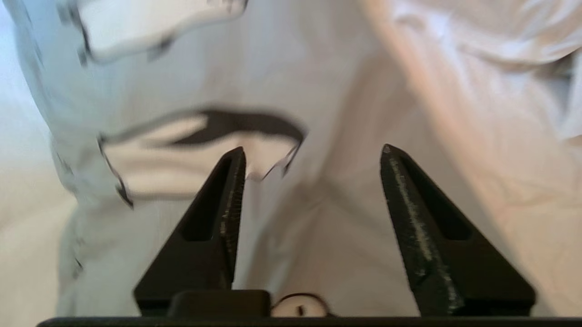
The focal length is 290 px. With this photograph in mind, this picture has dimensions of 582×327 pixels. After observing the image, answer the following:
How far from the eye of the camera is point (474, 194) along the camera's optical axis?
0.404 m

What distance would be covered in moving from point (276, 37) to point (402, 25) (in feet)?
1.259

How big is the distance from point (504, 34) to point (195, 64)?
21.40 inches

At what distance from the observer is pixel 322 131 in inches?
6.79

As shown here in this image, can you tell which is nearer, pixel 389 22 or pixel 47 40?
pixel 47 40

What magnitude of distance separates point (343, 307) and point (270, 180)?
0.203m

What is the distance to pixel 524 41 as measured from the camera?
0.498 metres

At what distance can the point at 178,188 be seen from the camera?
16.7 cm

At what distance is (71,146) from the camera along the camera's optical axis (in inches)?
7.81

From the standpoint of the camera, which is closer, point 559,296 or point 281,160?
point 281,160

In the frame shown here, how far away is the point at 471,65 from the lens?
0.511 metres

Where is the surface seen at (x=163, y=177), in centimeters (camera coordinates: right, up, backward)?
(-7.5, -0.8, -17.0)

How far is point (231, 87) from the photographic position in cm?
18.6

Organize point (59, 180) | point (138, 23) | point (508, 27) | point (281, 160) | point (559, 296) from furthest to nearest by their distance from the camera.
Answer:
1. point (508, 27)
2. point (559, 296)
3. point (59, 180)
4. point (138, 23)
5. point (281, 160)

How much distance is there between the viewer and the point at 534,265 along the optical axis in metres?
0.381

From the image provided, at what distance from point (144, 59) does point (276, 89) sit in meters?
0.094

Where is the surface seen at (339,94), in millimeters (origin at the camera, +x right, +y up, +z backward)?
(30, 45, -188)

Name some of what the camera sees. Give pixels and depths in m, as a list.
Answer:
- pillow (181, 91): 0.187 m
